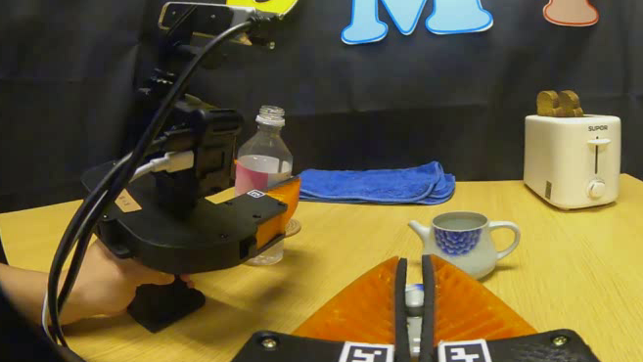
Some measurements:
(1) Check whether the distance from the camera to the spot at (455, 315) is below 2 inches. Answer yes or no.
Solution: no
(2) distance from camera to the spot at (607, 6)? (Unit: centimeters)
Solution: Roughly 37.6 centimeters.
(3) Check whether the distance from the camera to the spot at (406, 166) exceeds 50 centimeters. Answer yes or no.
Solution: yes
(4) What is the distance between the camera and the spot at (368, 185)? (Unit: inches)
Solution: It's 24.0 inches away.
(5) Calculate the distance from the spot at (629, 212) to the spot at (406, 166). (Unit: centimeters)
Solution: Approximately 48.6 centimeters.
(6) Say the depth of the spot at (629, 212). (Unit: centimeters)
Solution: 29.5 centimeters.
